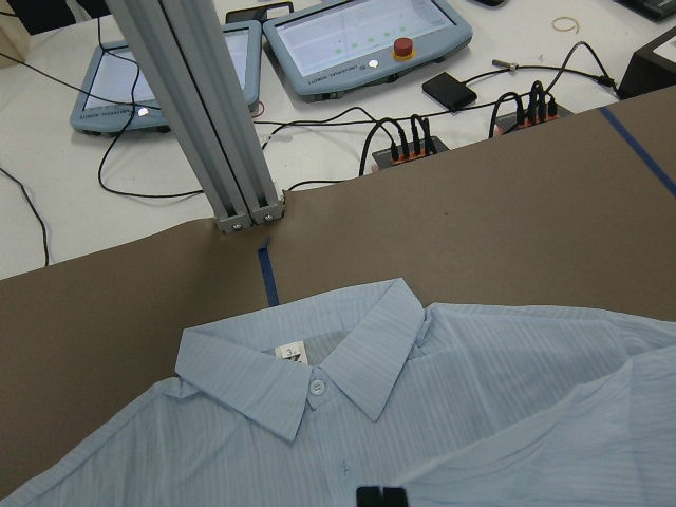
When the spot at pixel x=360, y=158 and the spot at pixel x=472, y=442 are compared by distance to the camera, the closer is the spot at pixel x=472, y=442.
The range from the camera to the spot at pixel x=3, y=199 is 71.6 centimetres.
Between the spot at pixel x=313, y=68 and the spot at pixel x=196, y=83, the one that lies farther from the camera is the spot at pixel x=313, y=68.
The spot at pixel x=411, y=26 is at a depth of 78.8 centimetres.
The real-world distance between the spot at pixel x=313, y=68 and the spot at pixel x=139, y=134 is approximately 28.9 centimetres.
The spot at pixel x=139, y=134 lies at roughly 76.2 centimetres from the camera.
